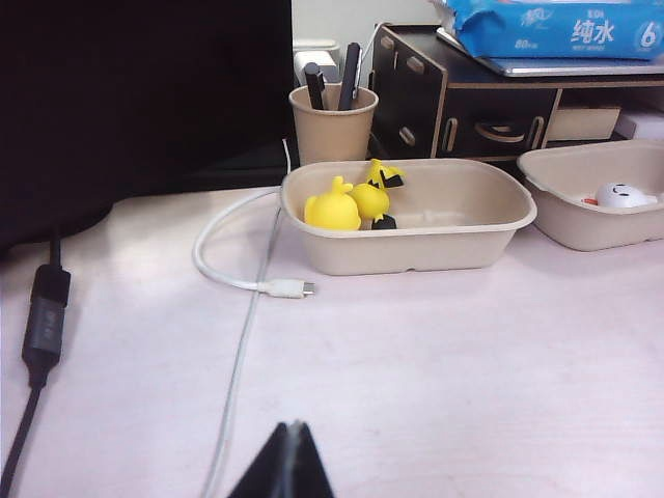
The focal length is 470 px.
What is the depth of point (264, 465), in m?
0.08
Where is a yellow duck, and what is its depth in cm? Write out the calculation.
Location: (330, 210)
Edge pixels: (306, 202), (355, 202)
Apparent size = 355 - 306 = 49 px
True size ~ 3.7 cm
Depth = focal length * true size / apparent size = 470 * 3.7 / 49 = 35.5 cm
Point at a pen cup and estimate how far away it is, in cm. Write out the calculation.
Location: (330, 135)
Edge pixels: (296, 125), (371, 119)
Apparent size = sqrt((371 - 296)**2 + (125 - 119)**2) = 75 px
True size ~ 6.2 cm
Depth = focal length * true size / apparent size = 470 * 6.2 / 75 = 38.9 cm
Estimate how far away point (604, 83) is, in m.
0.40
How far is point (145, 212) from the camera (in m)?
0.41
